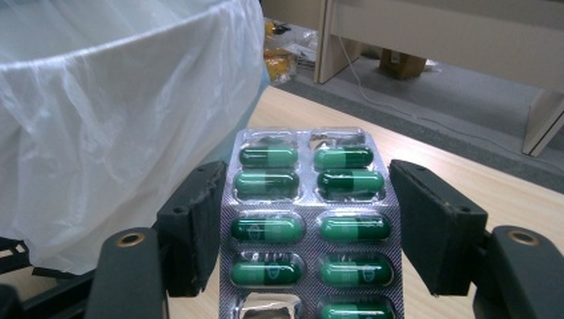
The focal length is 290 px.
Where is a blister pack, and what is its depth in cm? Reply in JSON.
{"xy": [309, 219], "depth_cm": 8.0}
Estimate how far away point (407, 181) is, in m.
0.083
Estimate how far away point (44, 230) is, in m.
0.152
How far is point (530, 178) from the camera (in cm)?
124.6
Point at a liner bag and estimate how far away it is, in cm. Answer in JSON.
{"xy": [120, 120], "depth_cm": 14.7}
